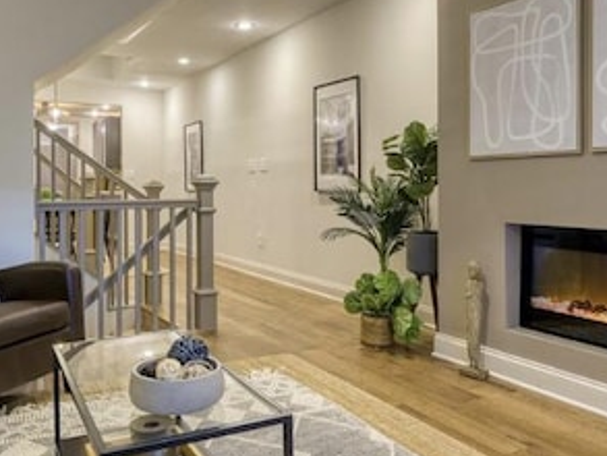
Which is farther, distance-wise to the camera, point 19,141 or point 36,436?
point 19,141

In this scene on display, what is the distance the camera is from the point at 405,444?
232 cm

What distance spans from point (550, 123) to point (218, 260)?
4609mm

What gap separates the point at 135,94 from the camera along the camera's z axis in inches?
314

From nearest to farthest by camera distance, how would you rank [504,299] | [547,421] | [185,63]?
[547,421] < [504,299] < [185,63]

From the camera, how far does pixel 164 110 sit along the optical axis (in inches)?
323

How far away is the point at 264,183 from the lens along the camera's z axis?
598cm

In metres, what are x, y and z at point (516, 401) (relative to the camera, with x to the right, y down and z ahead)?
(0.88, 0.74, 2.88)

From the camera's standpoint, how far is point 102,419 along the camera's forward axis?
4.76 ft

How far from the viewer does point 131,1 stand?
3.60 metres

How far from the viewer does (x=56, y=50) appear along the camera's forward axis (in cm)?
339

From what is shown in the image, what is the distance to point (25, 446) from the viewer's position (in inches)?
82.4

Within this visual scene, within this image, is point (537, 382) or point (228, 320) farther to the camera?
point (228, 320)

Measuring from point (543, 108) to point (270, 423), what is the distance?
2049 millimetres

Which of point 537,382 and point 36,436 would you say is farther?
point 537,382

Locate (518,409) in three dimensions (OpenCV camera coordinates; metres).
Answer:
(0.86, 0.74, 2.78)

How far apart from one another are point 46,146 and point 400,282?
15.8 feet

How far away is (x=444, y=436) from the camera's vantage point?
7.95ft

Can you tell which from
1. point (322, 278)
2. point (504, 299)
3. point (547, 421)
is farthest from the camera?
point (322, 278)

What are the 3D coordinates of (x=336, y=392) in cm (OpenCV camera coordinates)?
(13, 72, 280)

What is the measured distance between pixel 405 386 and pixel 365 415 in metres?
0.45

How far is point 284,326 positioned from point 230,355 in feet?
2.41

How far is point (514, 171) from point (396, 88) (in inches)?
58.9
